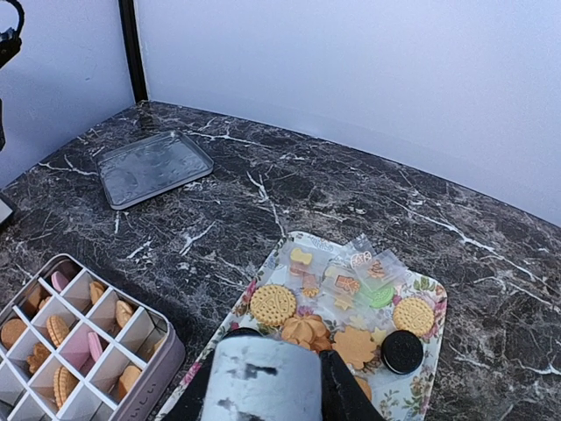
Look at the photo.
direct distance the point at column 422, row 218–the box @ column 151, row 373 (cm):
40.5
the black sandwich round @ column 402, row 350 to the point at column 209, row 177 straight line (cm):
37.5
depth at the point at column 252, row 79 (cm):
60.5
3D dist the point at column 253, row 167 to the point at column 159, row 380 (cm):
36.3
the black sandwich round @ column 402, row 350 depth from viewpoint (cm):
25.3
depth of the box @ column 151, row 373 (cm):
20.3
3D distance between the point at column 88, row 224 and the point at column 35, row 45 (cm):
46.7
